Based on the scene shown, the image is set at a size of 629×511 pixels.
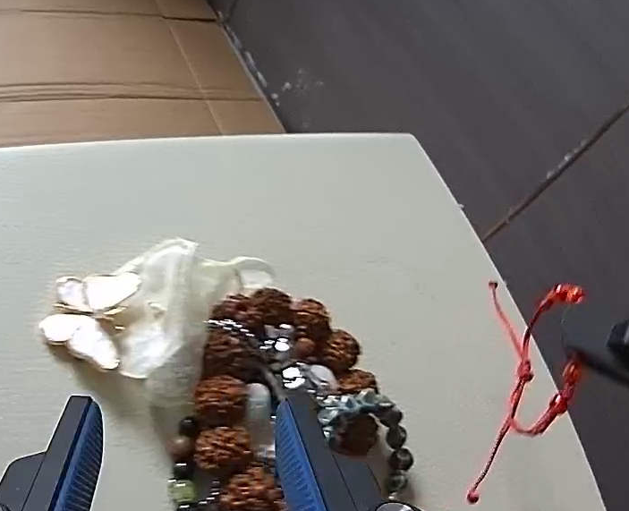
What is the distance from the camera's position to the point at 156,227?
22.1 cm

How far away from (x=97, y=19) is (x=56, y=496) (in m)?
1.099

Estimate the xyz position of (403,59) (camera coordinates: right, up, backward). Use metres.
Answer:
(0.143, 0.288, -0.783)

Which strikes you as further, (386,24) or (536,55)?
(386,24)

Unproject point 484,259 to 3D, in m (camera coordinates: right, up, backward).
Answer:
(0.102, -0.002, -0.319)

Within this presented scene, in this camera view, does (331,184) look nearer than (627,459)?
Yes

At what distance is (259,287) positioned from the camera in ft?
0.679

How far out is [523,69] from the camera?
0.635 meters

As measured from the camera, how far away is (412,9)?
0.752 metres

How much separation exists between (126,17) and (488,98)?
74.8 centimetres

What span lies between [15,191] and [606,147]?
1.976 feet

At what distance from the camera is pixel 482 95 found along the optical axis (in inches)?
27.19

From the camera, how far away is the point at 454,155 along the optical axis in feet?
2.435

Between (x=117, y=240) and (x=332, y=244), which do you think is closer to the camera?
(x=117, y=240)

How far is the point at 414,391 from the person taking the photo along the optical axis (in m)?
0.242

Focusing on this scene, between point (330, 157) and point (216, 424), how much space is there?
174mm

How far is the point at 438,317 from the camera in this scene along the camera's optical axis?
0.275 metres

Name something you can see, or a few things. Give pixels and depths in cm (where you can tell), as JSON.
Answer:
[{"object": "butterfly", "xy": [89, 325], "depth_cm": 17.9}, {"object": "cord", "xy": [533, 380]}]
